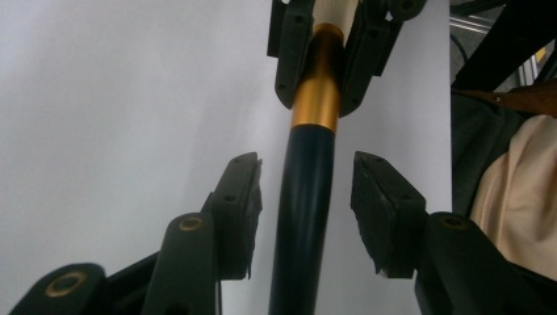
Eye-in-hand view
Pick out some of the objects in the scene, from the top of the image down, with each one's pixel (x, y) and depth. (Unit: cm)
- dark green cloth: [482, 131]; 27.3 cm
- beige cloth: [515, 204]; 22.5 cm

